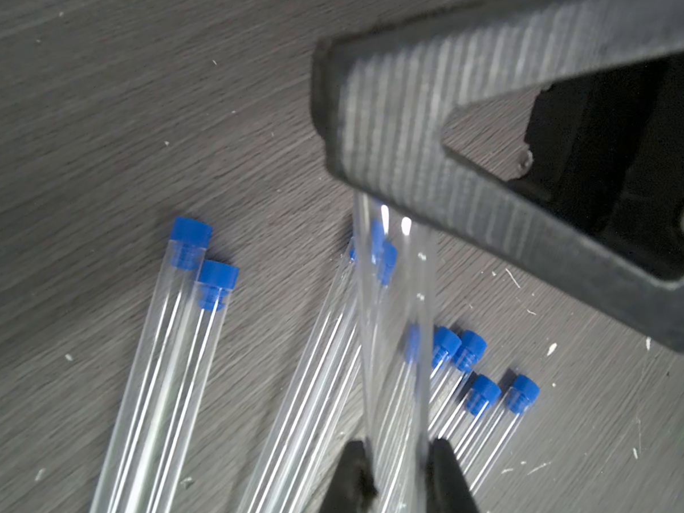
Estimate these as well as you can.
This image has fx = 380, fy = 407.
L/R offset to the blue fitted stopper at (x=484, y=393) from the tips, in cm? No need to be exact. My estimate is 6 centimetres to the right.
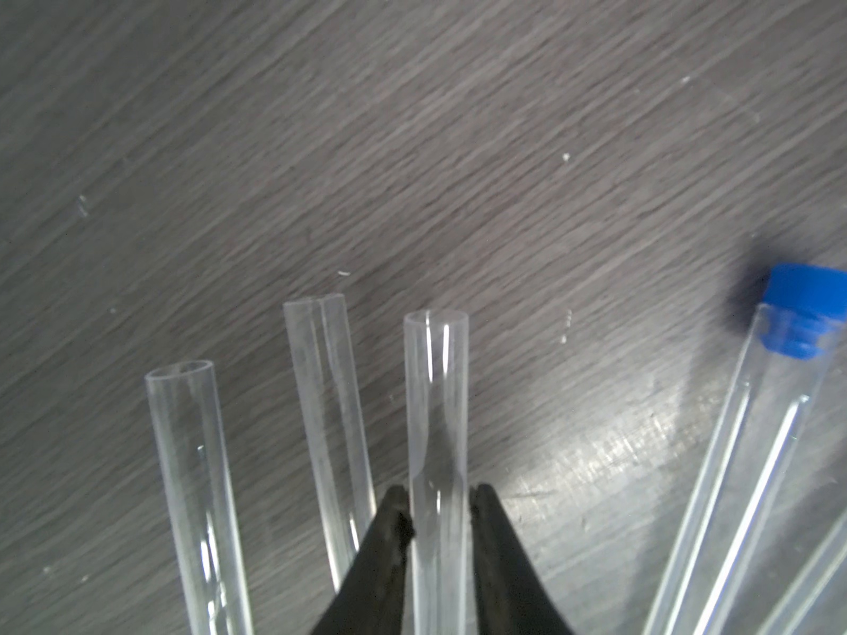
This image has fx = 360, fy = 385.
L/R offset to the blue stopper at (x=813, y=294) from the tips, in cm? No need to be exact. My estimate is 9 centimetres to the right.
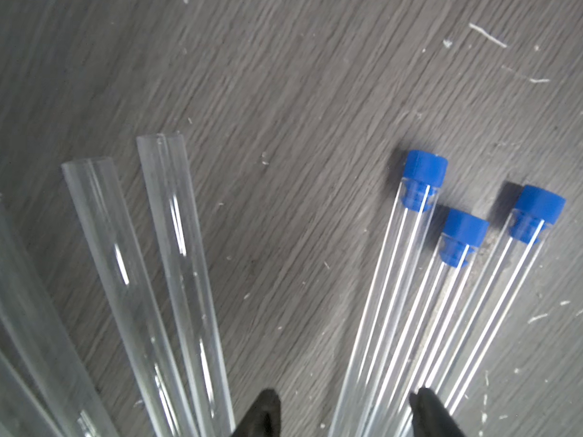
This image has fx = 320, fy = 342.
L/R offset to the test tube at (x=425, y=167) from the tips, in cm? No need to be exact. My estimate is 3 centimetres to the right.
